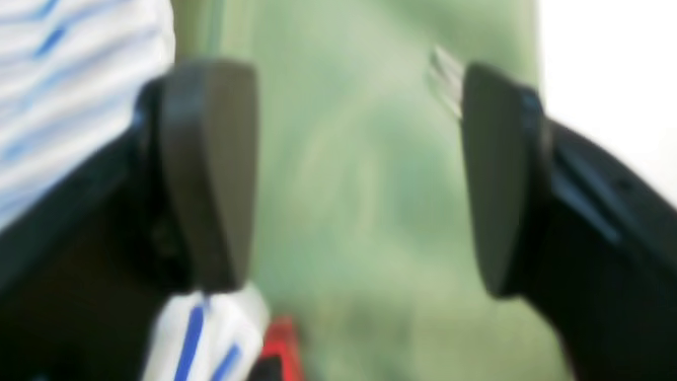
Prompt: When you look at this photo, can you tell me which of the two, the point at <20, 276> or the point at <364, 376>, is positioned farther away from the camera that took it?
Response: The point at <364, 376>

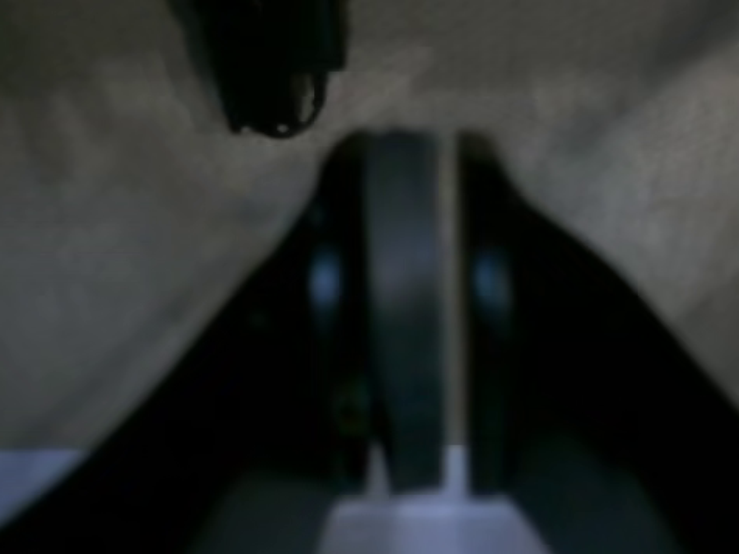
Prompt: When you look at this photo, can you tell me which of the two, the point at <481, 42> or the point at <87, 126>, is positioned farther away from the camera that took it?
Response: The point at <87, 126>

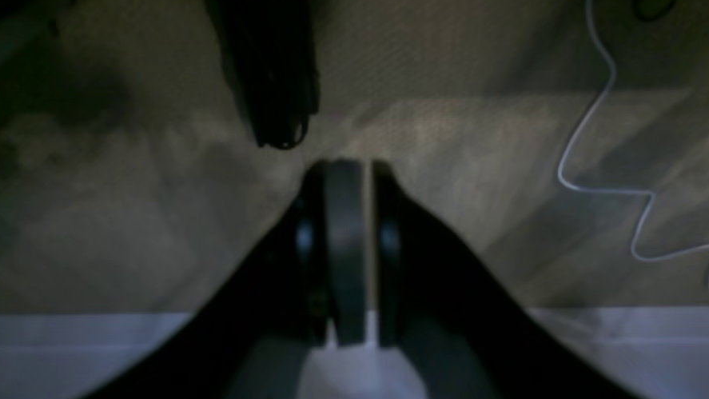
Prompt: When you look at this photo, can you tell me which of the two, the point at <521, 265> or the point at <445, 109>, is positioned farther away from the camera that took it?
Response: The point at <521, 265>

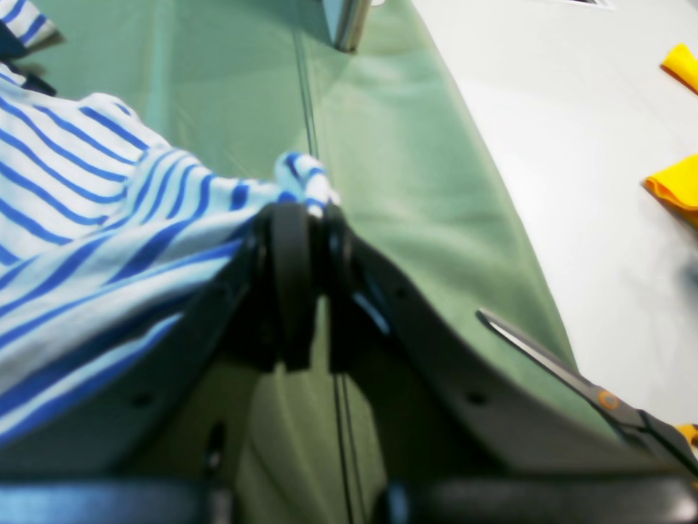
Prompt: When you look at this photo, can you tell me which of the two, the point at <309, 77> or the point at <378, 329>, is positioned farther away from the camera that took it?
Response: The point at <309, 77>

